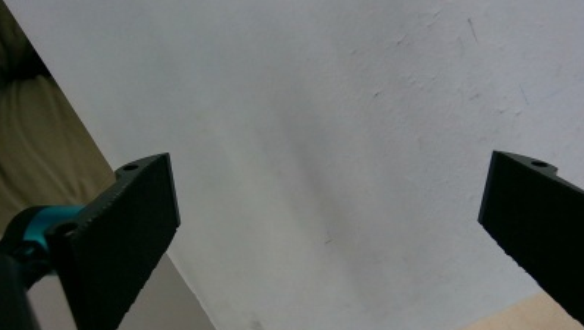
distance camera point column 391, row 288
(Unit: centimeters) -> 21.4
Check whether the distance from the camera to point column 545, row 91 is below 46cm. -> yes
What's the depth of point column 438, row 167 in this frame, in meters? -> 0.201
